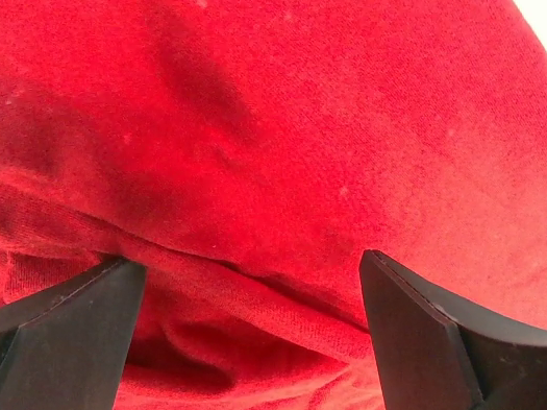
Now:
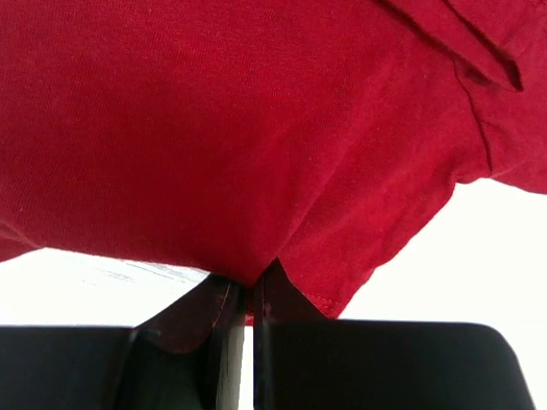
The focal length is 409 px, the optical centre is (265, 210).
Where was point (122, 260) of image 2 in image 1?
out of view
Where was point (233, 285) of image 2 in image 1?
on the gripper
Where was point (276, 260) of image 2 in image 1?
moved
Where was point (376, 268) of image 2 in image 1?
out of view
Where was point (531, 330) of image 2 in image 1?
out of view
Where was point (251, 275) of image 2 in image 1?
on the gripper
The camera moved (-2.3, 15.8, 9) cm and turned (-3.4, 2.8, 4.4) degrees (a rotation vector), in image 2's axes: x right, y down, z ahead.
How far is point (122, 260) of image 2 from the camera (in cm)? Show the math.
In image 1: out of view, so can't triangulate
Depth by eye: about 14.3 cm
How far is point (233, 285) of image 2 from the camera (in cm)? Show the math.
In image 1: it moves with the camera, so can't triangulate
Depth by eye: about 10.6 cm
